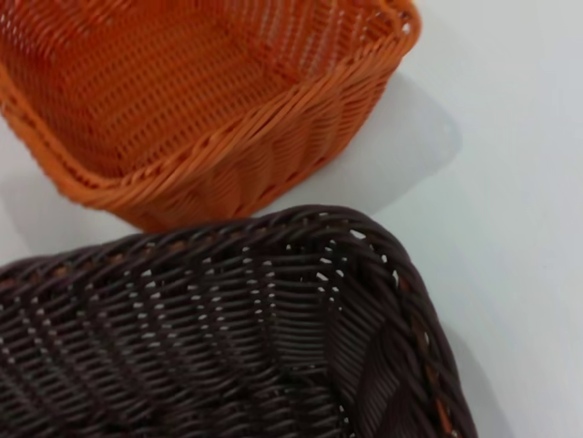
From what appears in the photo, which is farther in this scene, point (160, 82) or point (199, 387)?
point (160, 82)

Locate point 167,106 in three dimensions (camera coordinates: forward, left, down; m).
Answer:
(0.388, 0.091, -0.080)

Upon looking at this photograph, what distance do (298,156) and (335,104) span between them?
4.1 cm

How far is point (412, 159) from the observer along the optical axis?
35.4 centimetres

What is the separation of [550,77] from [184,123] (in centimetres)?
25.5

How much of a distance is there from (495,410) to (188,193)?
176 millimetres

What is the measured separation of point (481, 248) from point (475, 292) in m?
0.029

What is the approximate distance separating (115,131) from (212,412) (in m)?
0.208

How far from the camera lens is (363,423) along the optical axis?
0.804 ft

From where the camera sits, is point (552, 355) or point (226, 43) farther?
point (226, 43)

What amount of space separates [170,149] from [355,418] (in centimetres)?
20.8

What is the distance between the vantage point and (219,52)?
41.7 centimetres

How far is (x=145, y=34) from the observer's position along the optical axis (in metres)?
0.437

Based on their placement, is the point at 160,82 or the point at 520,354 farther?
the point at 160,82

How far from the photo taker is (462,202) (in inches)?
13.08

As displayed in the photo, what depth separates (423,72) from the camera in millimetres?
399

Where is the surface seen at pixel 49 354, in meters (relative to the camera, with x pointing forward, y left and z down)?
(0.246, 0.109, 0.059)

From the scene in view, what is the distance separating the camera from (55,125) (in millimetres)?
301

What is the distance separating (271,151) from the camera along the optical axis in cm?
27.2

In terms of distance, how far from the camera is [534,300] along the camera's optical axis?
0.962ft

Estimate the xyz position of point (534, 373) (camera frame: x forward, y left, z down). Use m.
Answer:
(0.271, -0.115, 0.075)
